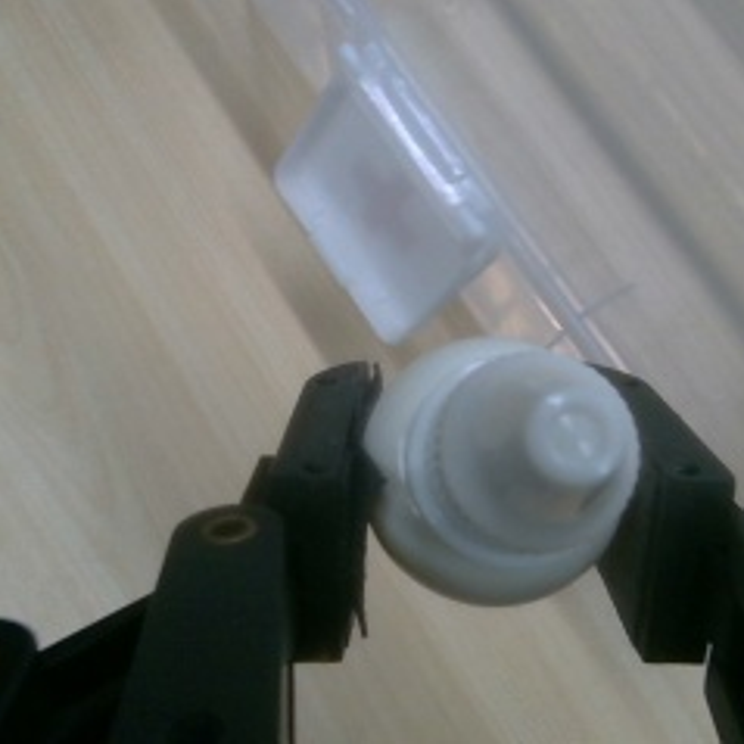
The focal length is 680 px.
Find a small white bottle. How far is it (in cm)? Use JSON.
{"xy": [502, 443], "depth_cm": 7.2}
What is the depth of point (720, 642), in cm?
7.2
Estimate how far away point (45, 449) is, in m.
0.25
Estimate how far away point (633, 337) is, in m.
0.27
